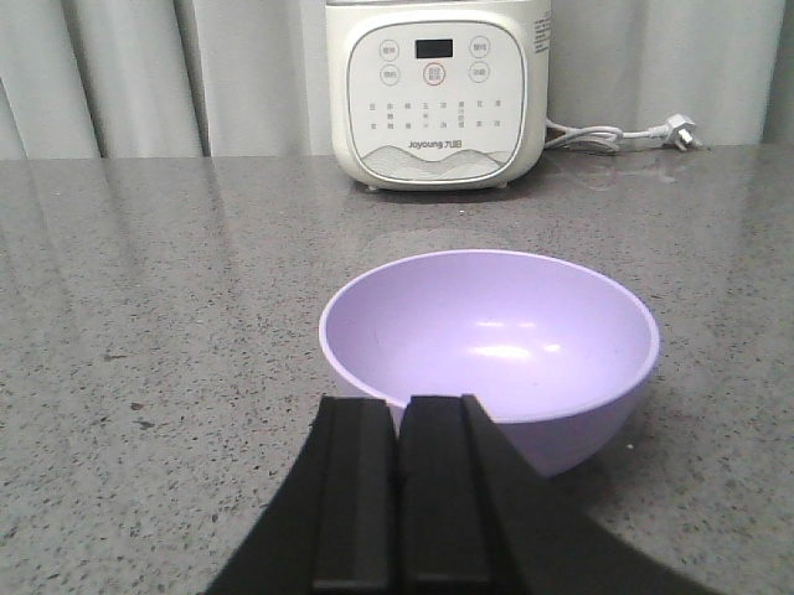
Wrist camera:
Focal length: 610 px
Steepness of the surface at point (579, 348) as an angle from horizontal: 61 deg
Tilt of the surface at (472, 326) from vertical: 41 deg
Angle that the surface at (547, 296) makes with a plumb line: 19 deg
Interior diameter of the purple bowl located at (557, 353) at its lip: 129 mm
